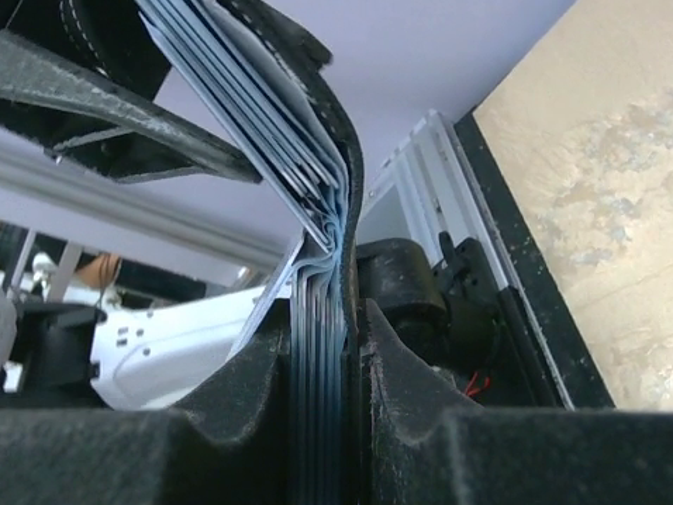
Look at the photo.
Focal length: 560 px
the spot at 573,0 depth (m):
0.566
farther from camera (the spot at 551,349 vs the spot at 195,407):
spot at 551,349
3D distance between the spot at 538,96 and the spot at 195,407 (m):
0.530
